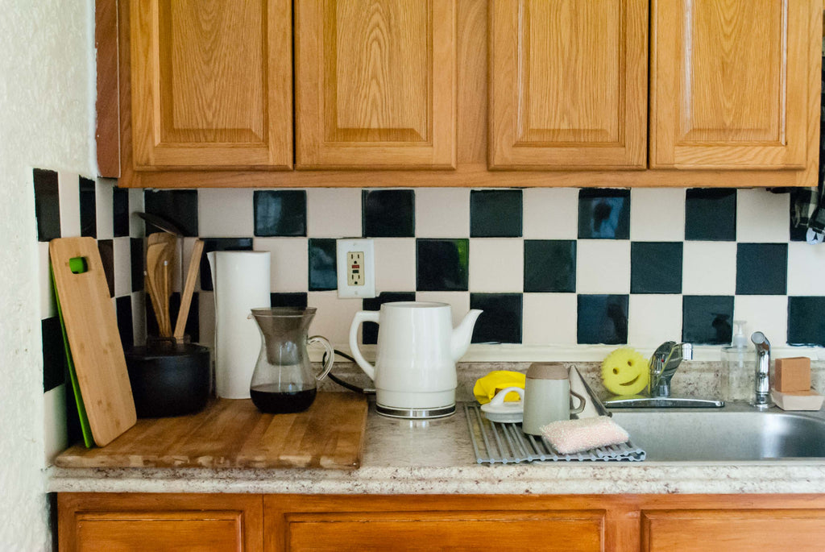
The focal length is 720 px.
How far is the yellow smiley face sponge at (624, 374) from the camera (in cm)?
180.7
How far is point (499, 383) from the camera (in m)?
1.74
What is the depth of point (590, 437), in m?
1.37
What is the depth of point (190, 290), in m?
1.76
